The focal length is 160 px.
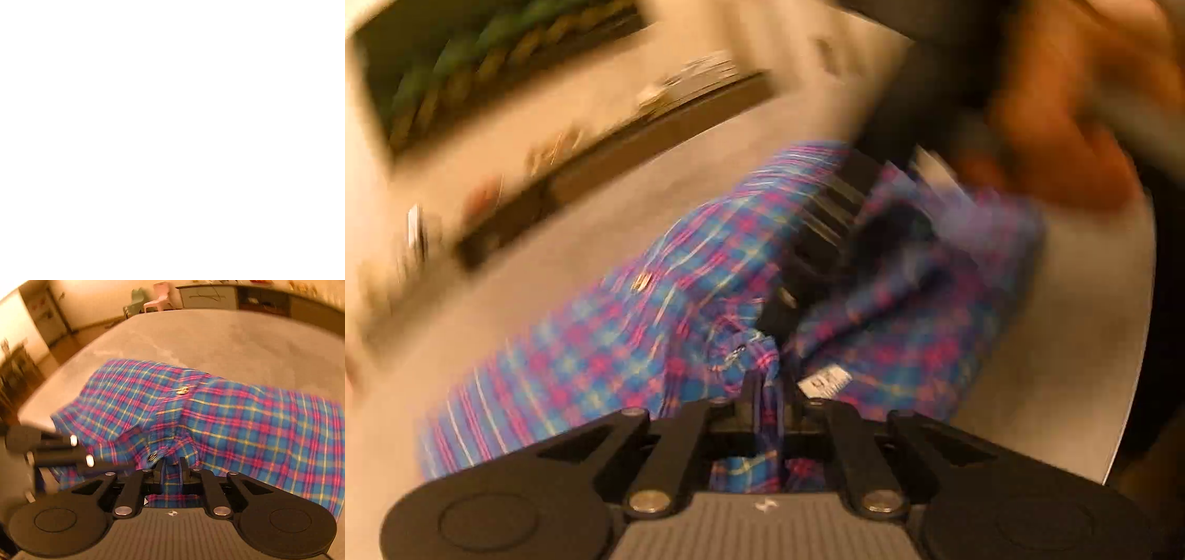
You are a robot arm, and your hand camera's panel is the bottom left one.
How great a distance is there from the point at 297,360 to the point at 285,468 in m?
0.23

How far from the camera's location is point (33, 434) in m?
0.15

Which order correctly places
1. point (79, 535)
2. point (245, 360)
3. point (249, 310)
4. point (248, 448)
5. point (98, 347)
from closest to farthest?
point (79, 535), point (248, 448), point (245, 360), point (98, 347), point (249, 310)

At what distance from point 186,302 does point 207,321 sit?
155.4cm

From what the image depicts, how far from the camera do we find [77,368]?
0.47 metres

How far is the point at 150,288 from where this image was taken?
2040 millimetres

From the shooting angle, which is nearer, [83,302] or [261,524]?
[261,524]

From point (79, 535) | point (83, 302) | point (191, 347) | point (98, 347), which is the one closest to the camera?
point (79, 535)

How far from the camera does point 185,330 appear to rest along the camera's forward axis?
0.42 m

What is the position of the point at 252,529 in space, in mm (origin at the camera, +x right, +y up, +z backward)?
(30, -40, -47)

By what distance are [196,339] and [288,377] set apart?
229 mm

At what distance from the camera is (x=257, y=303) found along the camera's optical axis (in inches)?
47.67

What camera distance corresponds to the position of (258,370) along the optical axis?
0.25 m

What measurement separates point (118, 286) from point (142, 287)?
59.3cm

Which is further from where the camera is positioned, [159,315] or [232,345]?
[159,315]

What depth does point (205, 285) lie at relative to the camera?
1.26m

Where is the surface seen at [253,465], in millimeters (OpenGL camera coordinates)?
(89, -50, -168)

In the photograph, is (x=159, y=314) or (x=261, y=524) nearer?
(x=261, y=524)

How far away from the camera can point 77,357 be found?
1.831ft

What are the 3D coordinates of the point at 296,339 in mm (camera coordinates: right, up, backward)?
(304, 200, -294)

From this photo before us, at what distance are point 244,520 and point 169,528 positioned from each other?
28mm

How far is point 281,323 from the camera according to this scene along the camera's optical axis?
1.175ft

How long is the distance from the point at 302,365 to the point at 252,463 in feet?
0.75
